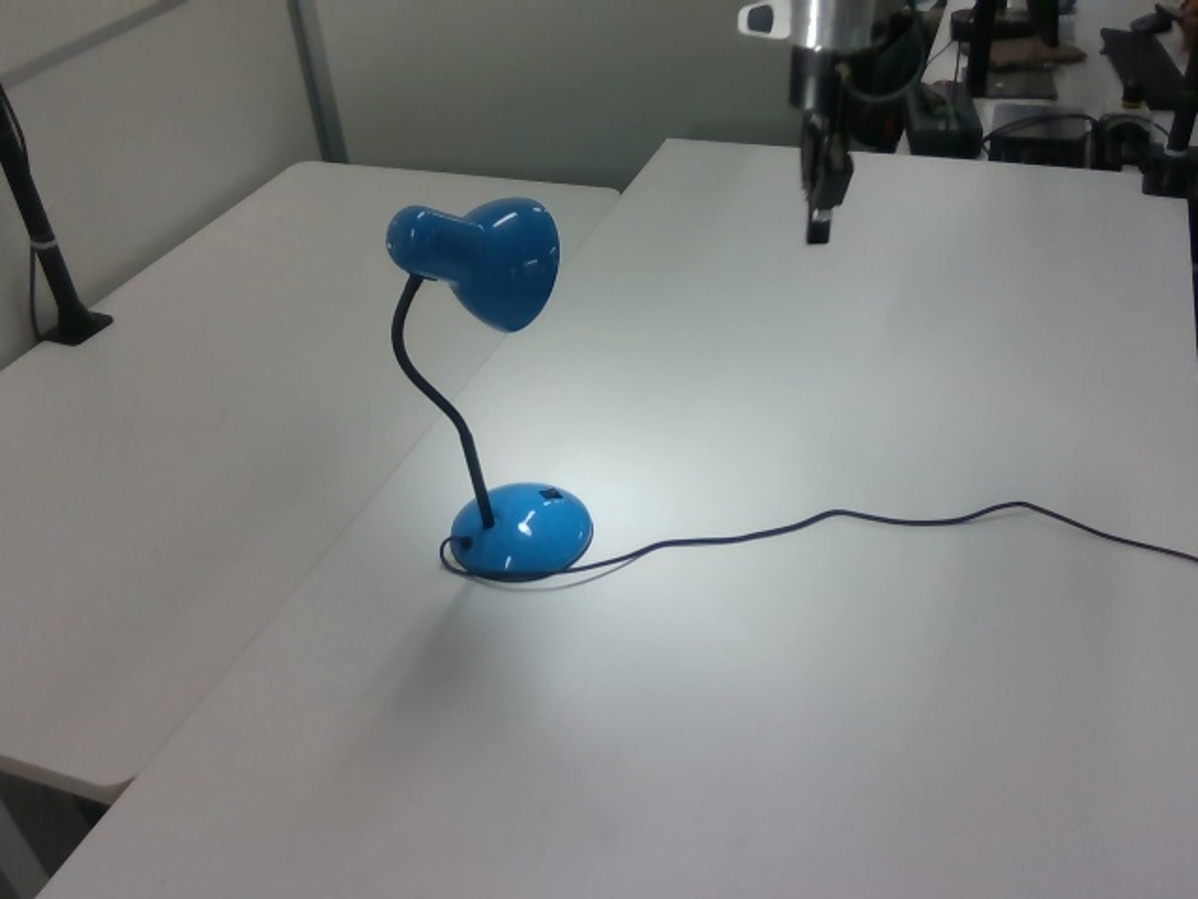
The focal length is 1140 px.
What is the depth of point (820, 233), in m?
1.080
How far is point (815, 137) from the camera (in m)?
1.029
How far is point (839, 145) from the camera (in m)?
1.009
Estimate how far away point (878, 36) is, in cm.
96.9
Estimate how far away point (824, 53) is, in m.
0.981
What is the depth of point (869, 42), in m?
0.968
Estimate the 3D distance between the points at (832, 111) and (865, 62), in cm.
4.8
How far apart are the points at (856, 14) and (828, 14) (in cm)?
2.3
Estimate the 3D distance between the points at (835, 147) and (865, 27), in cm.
10.2
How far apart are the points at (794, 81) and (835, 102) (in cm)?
4.3
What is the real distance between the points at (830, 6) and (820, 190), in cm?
15.5
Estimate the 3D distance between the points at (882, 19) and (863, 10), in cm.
2.6
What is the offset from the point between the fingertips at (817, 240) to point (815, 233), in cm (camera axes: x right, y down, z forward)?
-0.5, -0.4, -1.9
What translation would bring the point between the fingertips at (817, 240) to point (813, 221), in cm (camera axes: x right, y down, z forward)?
-0.7, -1.5, -1.7
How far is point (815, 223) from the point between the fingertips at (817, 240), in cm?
2.7
